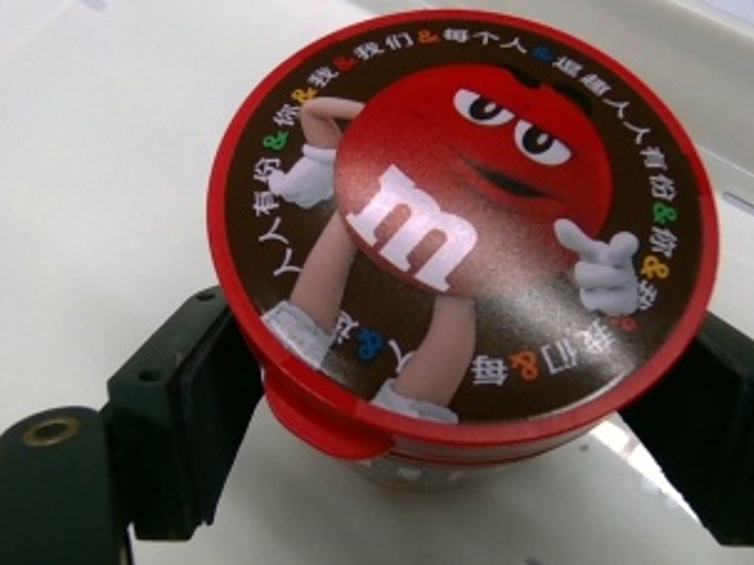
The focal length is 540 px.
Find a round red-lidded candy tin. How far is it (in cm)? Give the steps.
Pixel: (464, 225)
Edge pixels: (239, 322), (690, 141)
Size in the image = sqrt((690 - 239)^2 + (322 - 141)^2) = 486 px
Real size: about 6.4 cm
Depth = focal length * real size / size in the image = 540 * 6.4 / 486 = 7.1 cm
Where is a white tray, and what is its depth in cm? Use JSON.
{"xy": [33, 247], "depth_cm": 14.6}
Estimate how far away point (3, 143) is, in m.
0.158
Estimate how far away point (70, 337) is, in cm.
13.7
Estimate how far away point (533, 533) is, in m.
0.122
